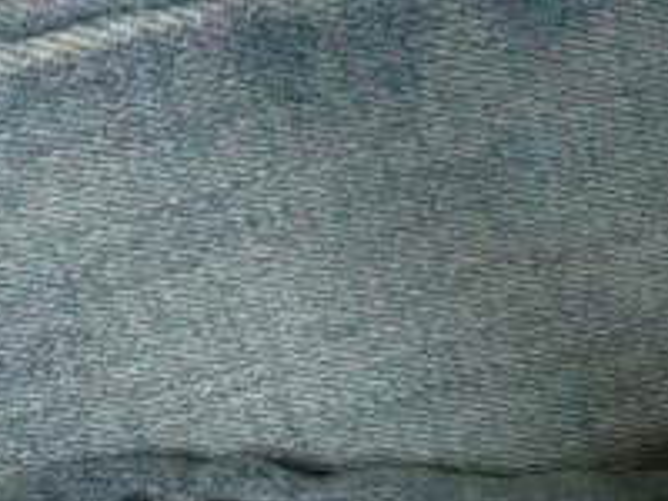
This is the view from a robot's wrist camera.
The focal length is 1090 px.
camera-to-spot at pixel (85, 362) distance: 10.0 centimetres
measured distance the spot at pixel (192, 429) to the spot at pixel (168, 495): 0.6 centimetres
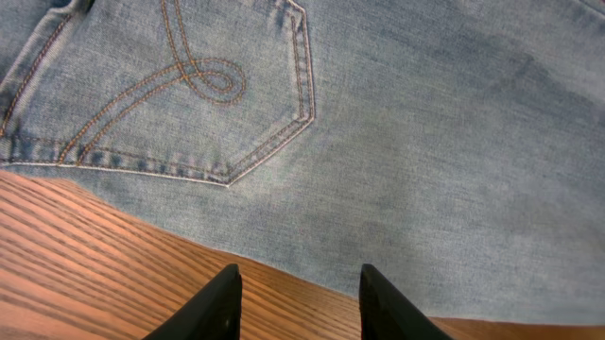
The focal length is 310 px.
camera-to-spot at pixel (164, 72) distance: 17.8 centimetres
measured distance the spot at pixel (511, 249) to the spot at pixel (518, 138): 9.4 centimetres
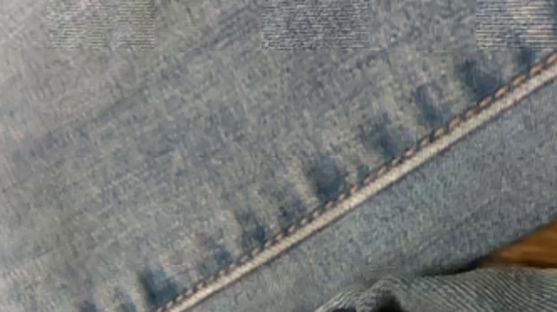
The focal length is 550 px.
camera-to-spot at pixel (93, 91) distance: 12.9 centimetres
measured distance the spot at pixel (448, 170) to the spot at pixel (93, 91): 8.2 centimetres
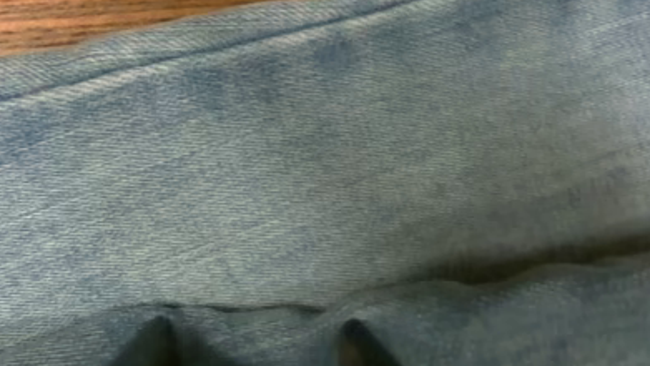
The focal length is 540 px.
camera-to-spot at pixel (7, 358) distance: 8.8 centimetres
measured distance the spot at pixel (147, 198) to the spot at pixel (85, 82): 2.4 centimetres
